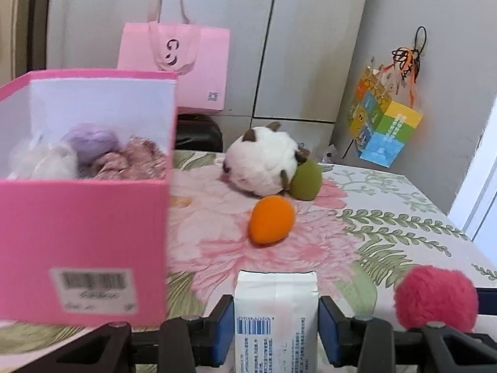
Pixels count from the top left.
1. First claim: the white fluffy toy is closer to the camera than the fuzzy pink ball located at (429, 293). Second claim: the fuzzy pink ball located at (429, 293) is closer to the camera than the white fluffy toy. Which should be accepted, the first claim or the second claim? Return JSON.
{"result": "the second claim"}
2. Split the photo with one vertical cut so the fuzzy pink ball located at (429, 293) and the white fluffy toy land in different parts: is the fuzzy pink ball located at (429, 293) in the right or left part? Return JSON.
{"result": "right"}
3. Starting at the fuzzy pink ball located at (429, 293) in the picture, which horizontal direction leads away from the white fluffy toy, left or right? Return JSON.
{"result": "right"}
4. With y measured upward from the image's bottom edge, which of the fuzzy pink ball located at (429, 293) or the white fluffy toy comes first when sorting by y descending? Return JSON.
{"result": "the white fluffy toy"}
